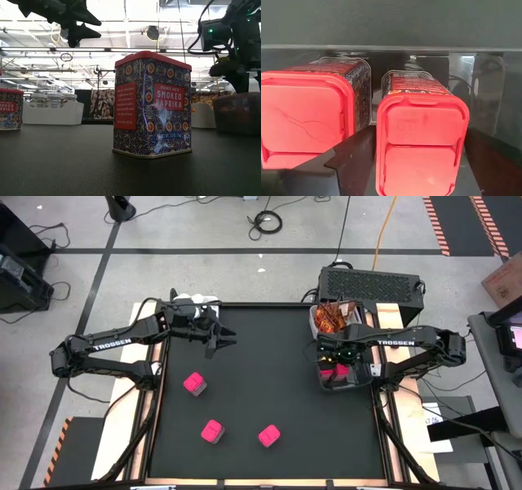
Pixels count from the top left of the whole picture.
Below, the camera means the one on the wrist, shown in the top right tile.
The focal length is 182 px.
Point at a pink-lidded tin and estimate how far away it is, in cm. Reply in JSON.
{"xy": [420, 147], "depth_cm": 9.3}
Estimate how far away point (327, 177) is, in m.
0.053
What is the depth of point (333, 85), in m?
0.086
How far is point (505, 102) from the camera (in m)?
0.187
